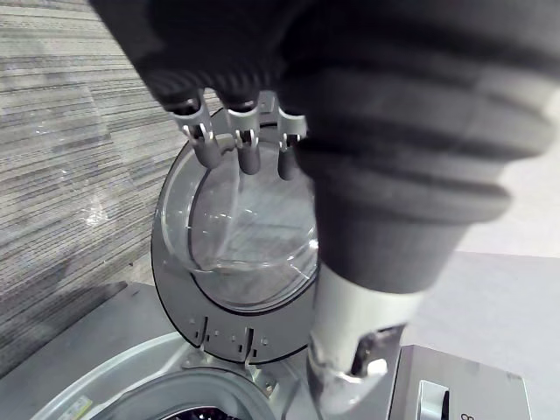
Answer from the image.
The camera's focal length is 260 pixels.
How far from the camera would you say the surface at (84, 150) is? (in mm) ~586 mm
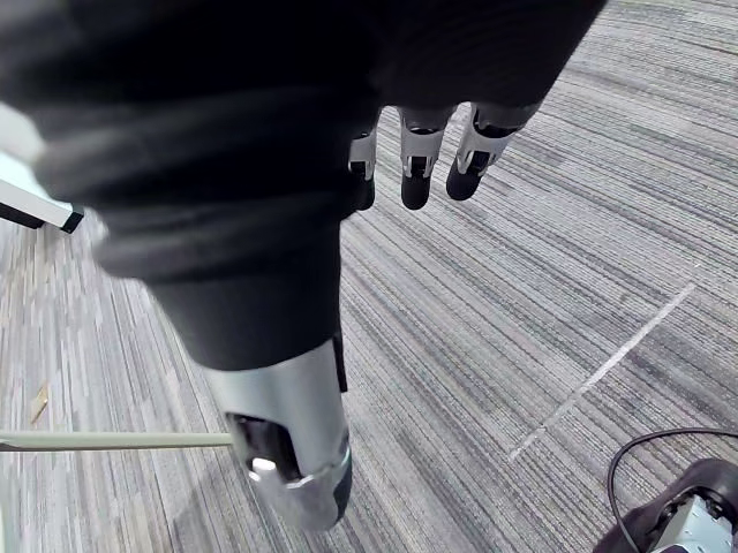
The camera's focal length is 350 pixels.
How far from the camera would you say the surface at (70, 350) is? (in mm) ~1294 mm
